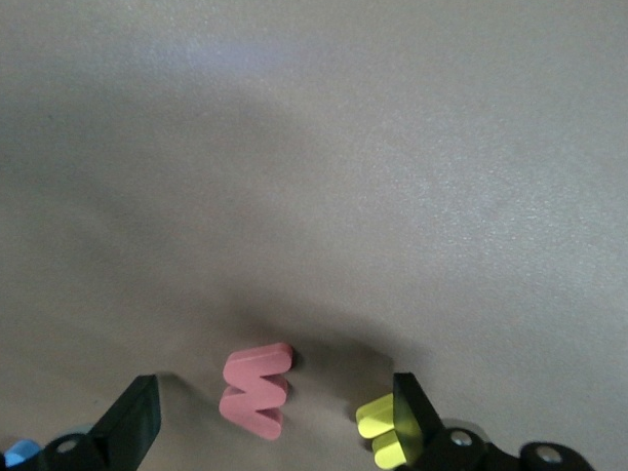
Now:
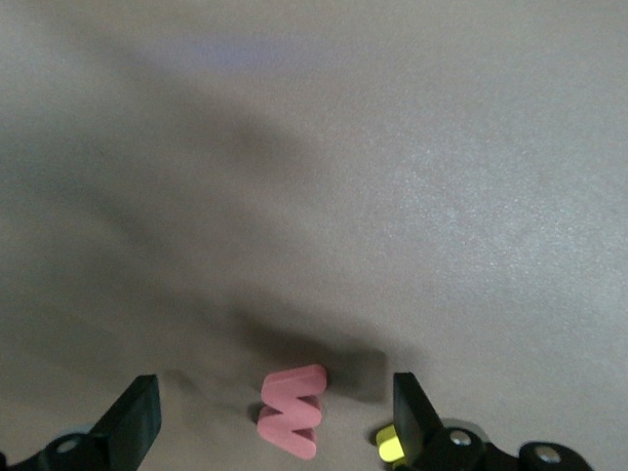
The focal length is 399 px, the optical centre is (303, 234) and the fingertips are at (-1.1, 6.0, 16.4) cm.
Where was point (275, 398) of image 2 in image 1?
[238, 377]
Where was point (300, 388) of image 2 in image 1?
[263, 367]
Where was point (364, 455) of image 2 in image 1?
[333, 434]
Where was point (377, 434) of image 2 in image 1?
[350, 415]
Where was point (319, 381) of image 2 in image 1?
[283, 359]
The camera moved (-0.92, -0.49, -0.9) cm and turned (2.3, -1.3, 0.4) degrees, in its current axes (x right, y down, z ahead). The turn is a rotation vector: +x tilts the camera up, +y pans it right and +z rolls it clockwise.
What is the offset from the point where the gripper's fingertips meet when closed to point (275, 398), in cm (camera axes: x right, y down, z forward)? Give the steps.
In image 1: (238, 377)
Lens distortion: small
Without the rotation = (238, 377) rotated by (-2.3, 1.3, -0.4) degrees = (247, 395)
Parallax in x = 247 - 275 = -28 px
Pixels from centre = 247 - 303 = -56 px
Depth = (focal length * move right - pixels from centre * move ahead) / parallax = (399 * (-0.92) - (-56) * (-0.9)) / (-28) = (-367.08 - 50.4) / (-28) = -417.48 / (-28) = 14.9 cm
Right of the camera = (x - centre x) * depth / focal length = (275 - 303) * 14.9 / 399 = -1.0 cm
Down from the camera = (y - centre y) * depth / focal length = (398 - 234) * 14.9 / 399 = 6.1 cm
From the fingertips = (right, down, depth) - fingertips = (-1.0, 6.1, 14.9) - (-1.1, 6.0, 16.4) = (0.1, 0.1, -1.5) cm
Between the fingers? yes
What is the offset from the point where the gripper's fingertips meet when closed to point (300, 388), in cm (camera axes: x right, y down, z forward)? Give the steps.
In image 1: (263, 367)
Lens distortion: small
Without the rotation = (263, 367) rotated by (-2.3, 1.3, -0.4) degrees = (273, 385)
Parallax in x = 273 - 300 = -27 px
Pixels from centre = 273 - 303 = -30 px
Depth = (focal length * move right - pixels from centre * move ahead) / parallax = (399 * (-0.92) - (-30) * (-0.9)) / (-27) = (-367.08 - 27) / (-27) = -394.08 / (-27) = 14.6 cm
Right of the camera = (x - centre x) * depth / focal length = (300 - 303) * 14.6 / 399 = -0.1 cm
Down from the camera = (y - centre y) * depth / focal length = (388 - 234) * 14.6 / 399 = 5.6 cm
From the fingertips = (right, down, depth) - fingertips = (-0.1, 5.6, 14.6) - (-1.1, 6.0, 16.4) = (1.0, -0.4, -1.8) cm
Between the fingers? yes
